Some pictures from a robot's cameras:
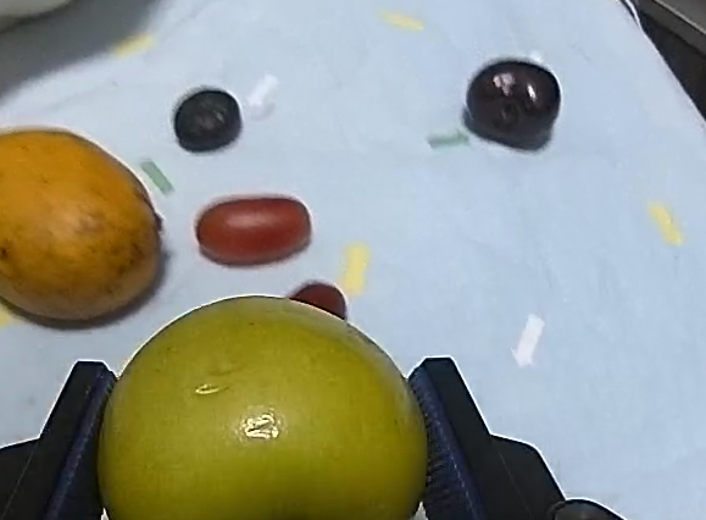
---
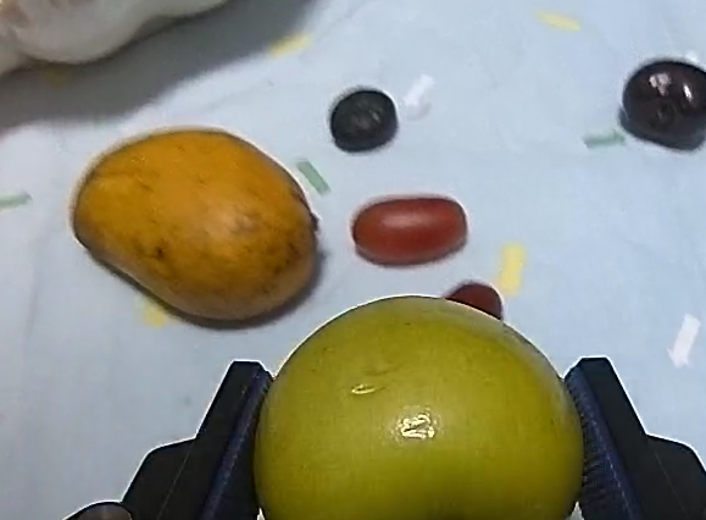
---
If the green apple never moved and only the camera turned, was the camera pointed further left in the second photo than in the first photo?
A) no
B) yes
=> B)
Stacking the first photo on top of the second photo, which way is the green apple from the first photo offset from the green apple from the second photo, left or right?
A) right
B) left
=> B)
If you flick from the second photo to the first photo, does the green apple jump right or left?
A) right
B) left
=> B)
